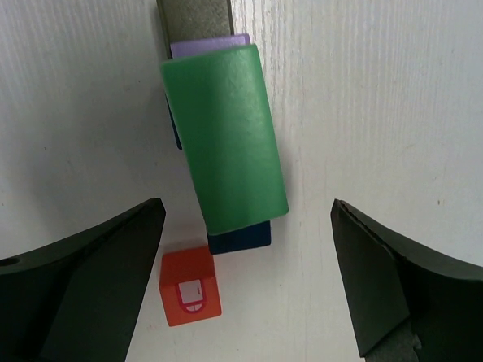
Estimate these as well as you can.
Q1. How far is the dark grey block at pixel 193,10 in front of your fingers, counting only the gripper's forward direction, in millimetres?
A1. 48 millimetres

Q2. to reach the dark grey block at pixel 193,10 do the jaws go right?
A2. no

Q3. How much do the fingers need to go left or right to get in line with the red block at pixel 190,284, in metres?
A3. left by 0.030 metres

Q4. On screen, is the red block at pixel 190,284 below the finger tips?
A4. yes

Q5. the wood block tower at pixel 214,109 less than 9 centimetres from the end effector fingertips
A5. yes

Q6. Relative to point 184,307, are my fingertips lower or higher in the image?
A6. higher

